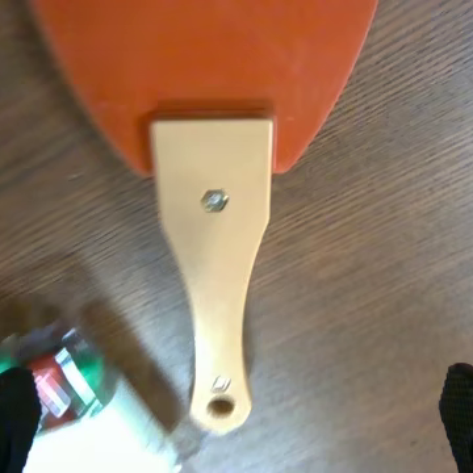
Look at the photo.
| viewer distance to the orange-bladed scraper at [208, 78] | 11.9 cm |
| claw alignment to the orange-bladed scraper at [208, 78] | 0.9 cm left, then 6.0 cm up |
